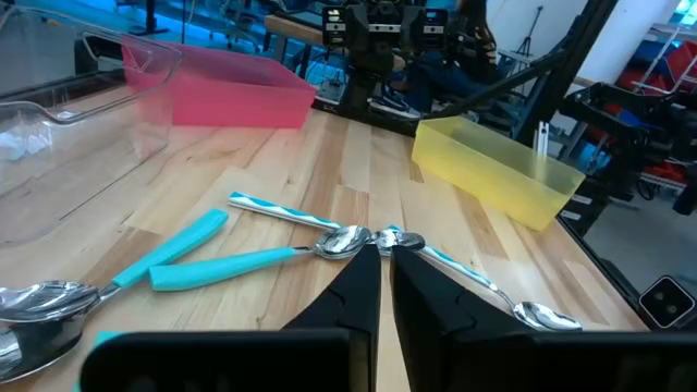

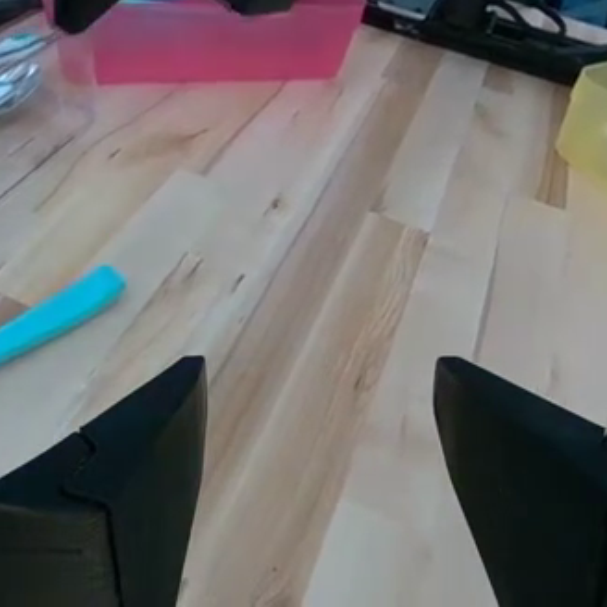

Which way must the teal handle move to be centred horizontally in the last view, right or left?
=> Right.
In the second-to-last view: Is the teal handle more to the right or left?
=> Left.
